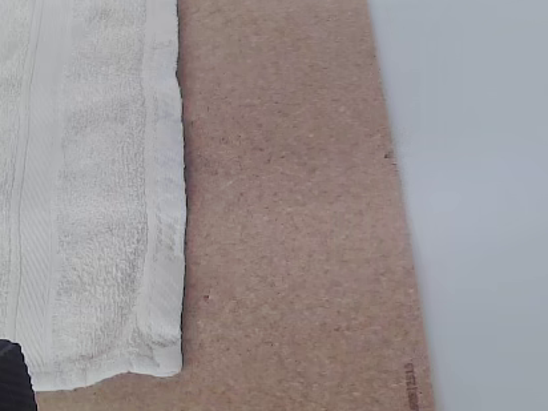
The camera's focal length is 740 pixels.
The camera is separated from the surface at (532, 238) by 293 mm.
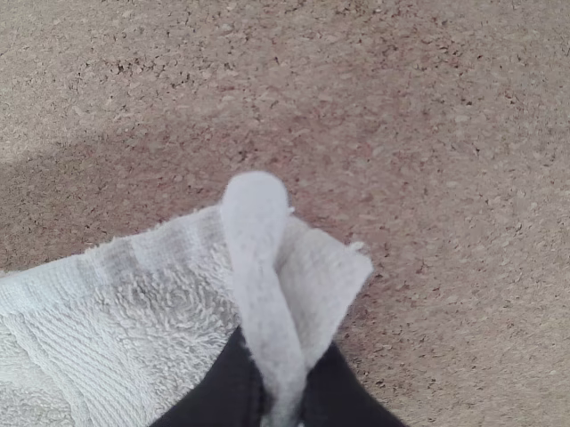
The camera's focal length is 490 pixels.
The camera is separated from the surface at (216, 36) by 97 mm.
